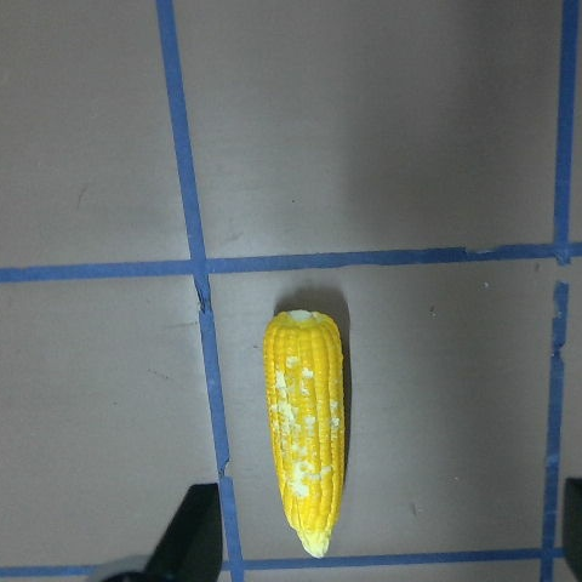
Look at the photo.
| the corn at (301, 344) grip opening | 4.7 centimeters |
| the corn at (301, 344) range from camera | 33.8 centimeters |
